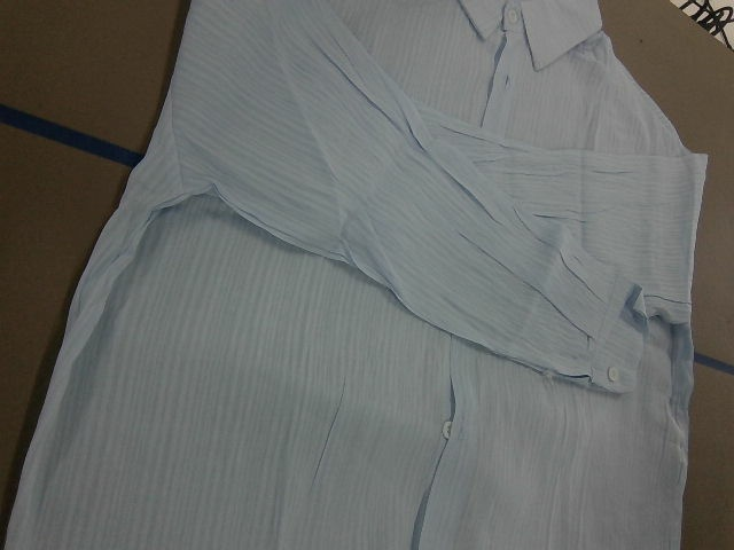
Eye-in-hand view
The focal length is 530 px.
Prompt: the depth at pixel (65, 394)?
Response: It's 0.286 meters away.

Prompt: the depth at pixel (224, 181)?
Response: It's 0.340 meters away.

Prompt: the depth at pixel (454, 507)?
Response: It's 0.385 meters away.

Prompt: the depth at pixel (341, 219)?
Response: It's 0.373 meters away.

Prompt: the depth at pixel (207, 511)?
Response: It's 0.310 meters away.

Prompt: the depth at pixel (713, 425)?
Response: It's 0.547 meters away.

